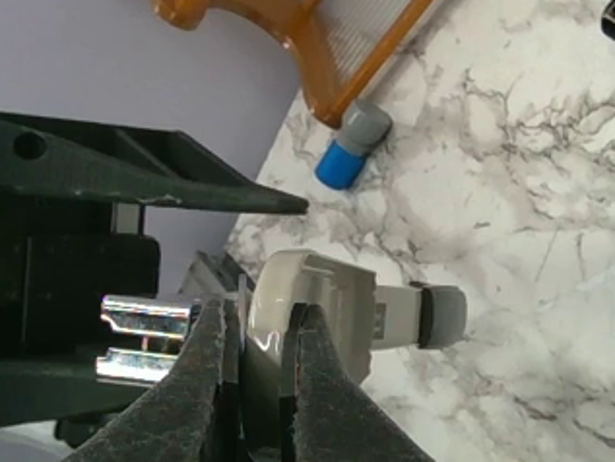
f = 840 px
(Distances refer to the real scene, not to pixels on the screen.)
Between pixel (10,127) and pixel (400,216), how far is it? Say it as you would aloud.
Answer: thirty-six centimetres
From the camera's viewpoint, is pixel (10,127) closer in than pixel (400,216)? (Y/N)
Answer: Y
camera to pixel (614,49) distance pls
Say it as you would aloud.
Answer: forty-five centimetres
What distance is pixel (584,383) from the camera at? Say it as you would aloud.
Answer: thirty-nine centimetres
